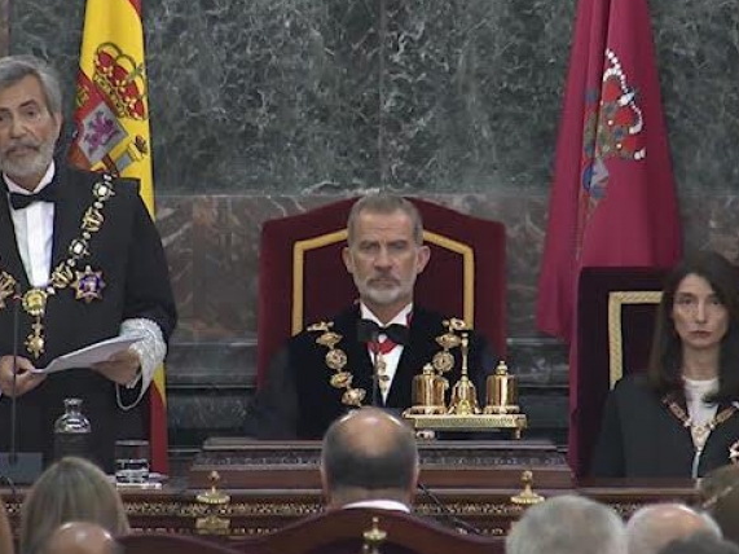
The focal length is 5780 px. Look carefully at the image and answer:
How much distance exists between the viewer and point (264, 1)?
20.0m

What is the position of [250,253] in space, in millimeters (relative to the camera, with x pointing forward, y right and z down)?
(20045, -413, -83)

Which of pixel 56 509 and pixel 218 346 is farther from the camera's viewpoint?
pixel 218 346

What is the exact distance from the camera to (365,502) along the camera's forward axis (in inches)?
495

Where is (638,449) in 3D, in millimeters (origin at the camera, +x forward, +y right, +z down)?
(17128, 798, 512)

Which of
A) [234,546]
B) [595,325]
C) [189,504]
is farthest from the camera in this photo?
[595,325]

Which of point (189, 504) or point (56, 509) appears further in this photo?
point (189, 504)

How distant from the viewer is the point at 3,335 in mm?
16902

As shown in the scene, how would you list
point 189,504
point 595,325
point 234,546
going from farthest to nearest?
point 595,325
point 189,504
point 234,546

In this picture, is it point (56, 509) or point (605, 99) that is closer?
point (56, 509)

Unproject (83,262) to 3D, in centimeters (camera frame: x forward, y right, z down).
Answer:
(1711, -85, -4)

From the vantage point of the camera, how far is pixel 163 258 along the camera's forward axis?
17.4m

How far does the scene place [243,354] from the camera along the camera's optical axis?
780 inches

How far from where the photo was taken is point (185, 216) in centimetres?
2000

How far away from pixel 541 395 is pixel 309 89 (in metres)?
1.33

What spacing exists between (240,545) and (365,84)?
26.7ft

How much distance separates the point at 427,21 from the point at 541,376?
1.29 metres

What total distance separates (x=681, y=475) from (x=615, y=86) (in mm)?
2786

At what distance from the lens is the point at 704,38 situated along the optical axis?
65.3 ft

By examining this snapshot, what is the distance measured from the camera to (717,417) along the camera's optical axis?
17.1 meters

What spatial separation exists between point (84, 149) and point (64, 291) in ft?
6.84

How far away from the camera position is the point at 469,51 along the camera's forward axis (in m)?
20.0

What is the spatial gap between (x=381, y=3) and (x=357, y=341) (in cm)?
260
